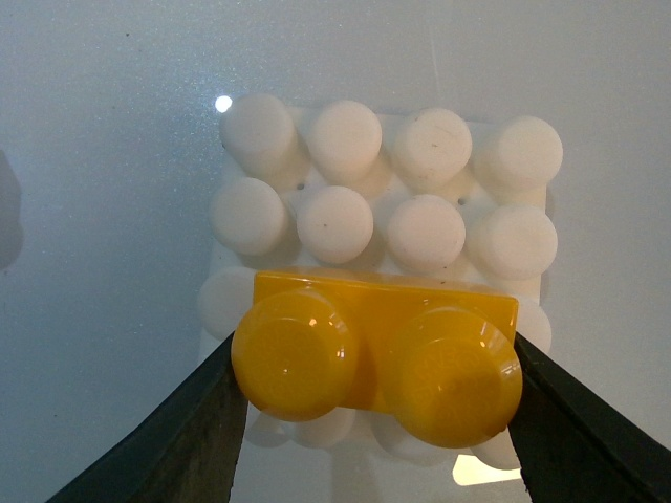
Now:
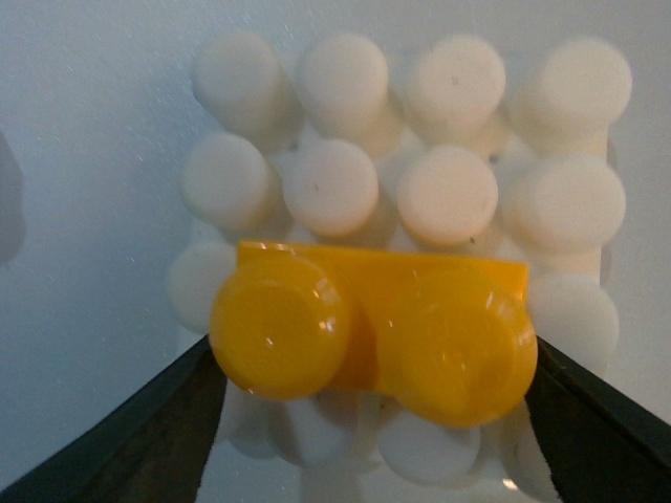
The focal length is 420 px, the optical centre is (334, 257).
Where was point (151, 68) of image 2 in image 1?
[171, 110]
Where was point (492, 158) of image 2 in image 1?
[460, 201]
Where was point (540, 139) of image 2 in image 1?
[497, 191]
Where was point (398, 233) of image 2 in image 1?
[388, 261]
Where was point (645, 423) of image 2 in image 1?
on the gripper
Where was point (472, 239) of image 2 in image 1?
[445, 267]
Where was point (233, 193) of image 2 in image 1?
[255, 226]
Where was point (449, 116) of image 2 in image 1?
[429, 172]
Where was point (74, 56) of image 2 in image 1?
[99, 95]
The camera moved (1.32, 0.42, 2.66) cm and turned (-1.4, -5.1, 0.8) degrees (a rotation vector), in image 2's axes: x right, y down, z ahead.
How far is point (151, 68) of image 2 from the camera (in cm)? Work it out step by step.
In image 1: (171, 110)
Lens distortion: small
Without the rotation = (171, 110) rotated by (1.4, 5.1, -0.8) degrees = (209, 105)
Parallax in x = 209 − 151 = 58 px
Pixels from centre = 209 − 334 = -125 px
Depth = (focal length × move right − pixels from centre × move ahead) ÷ parallax = (420 × 1.32 − (-125) × 2.66) ÷ 58 = (554.4 − (-332.5)) ÷ 58 = 886.9 ÷ 58 = 15.3 cm
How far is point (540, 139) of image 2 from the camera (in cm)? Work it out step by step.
In image 1: (497, 191)
Lens distortion: small
Without the rotation = (497, 191) rotated by (1.4, 5.1, -0.8) degrees = (541, 175)
Parallax in y = 175 − 139 = 36 px
Pixels from centre = 175 − 257 = -82 px
Depth = (focal length × move down − pixels from centre × move ahead) ÷ parallax = (420 × 0.42 − (-82) × 2.66) ÷ 36 = (176.4 − (-218.12)) ÷ 36 = 394.52 ÷ 36 = 11.0 cm
